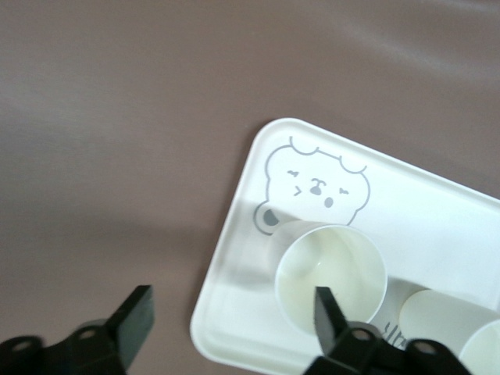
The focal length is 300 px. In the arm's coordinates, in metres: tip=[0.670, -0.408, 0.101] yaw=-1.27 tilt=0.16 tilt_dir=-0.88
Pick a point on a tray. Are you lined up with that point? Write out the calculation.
Tray: pixel (433, 226)
Spot straight below the gripper: (223, 260)
Gap right in the picture ≈ 0.203 m
Gap up in the picture ≈ 0.021 m
Picture right, in the arm's axes = (cos(yaw), sin(yaw)) = (cos(-1.27), sin(-1.27)) = (0.296, -0.955)
Picture up, in the arm's axes = (-sin(yaw), cos(yaw)) = (0.955, 0.296)
Move = gap right × picture right + gap up × picture up = 0.203 × (0.296, -0.955) + 0.021 × (0.955, 0.296) = (0.080, -0.188) m
New position = tip + move = (0.670, -0.408) + (0.080, -0.188) = (0.750, -0.596) m
Length of the move = √(0.080² + (-0.188)²) = 0.204 m
Lined up (within 0.02 m)? 0.204 ≥ 0.02, so no
